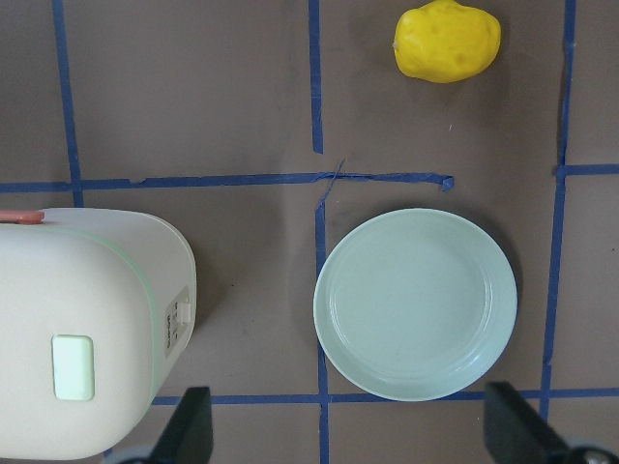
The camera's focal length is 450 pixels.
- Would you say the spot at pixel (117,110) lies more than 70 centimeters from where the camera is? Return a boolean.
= False
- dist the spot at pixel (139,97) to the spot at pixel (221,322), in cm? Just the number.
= 24.1
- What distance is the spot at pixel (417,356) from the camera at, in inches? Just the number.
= 18.5
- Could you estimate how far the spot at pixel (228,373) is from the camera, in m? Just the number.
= 0.484
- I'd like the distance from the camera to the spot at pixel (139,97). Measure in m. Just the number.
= 0.434
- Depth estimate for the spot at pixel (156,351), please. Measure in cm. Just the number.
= 32.2
